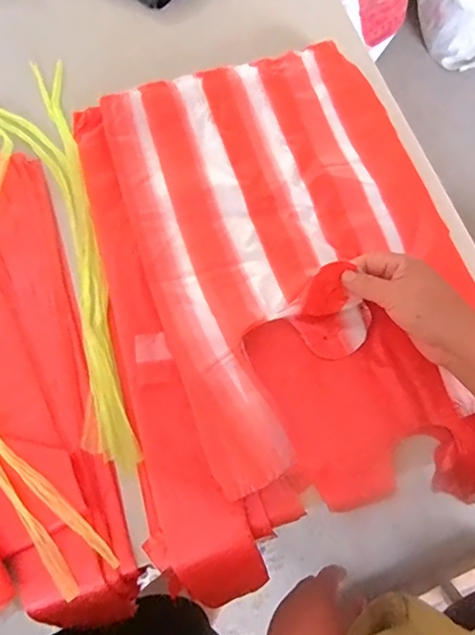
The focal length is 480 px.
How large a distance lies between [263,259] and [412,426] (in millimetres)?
223

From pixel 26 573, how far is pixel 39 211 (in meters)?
0.356

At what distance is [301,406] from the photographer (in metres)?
0.452

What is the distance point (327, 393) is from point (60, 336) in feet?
0.901

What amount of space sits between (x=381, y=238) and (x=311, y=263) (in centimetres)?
8.4

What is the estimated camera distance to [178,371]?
1.522 feet

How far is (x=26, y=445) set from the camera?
0.454 meters

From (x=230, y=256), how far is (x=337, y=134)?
20.6 cm

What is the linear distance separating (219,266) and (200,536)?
25.2 cm

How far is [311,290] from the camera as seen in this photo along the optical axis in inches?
18.04

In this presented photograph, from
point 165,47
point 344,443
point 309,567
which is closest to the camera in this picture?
point 344,443

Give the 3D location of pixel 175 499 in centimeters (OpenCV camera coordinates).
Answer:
(-5.2, 15.6, 42.9)

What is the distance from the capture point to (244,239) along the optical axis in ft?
1.708

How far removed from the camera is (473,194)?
1136 millimetres

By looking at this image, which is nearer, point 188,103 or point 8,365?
point 8,365

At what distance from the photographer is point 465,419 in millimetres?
445

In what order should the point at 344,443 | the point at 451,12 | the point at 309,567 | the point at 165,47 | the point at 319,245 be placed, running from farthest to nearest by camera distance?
the point at 451,12
the point at 309,567
the point at 165,47
the point at 319,245
the point at 344,443

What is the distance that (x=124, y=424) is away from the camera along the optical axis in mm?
474

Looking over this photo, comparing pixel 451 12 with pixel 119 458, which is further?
pixel 451 12

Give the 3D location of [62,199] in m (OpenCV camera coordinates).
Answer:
(-0.200, -0.136, 0.565)

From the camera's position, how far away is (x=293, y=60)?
58.7 centimetres

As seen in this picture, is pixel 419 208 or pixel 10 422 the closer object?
pixel 10 422

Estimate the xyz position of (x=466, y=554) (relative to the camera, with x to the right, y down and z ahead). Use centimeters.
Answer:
(38.7, 39.9, 80.8)
